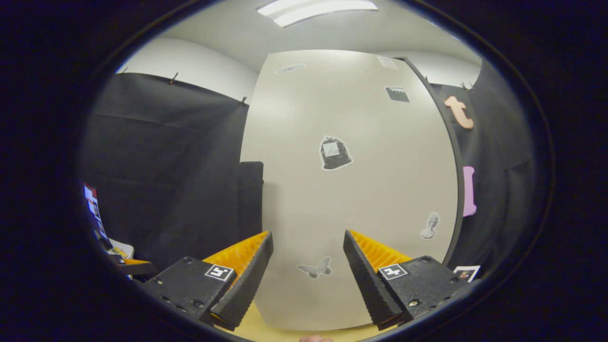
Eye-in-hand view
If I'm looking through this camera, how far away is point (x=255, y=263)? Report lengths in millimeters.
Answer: That's 97 millimeters.
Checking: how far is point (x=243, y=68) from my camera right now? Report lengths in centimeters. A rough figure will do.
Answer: About 132 centimeters from the camera.
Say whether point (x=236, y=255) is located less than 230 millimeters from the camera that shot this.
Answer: Yes
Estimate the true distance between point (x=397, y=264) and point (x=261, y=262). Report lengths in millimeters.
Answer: Around 111 millimeters, point to point.
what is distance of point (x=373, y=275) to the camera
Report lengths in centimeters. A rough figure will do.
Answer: It's about 7 centimeters away.
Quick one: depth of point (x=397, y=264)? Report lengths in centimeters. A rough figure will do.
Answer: Depth: 7 centimeters.
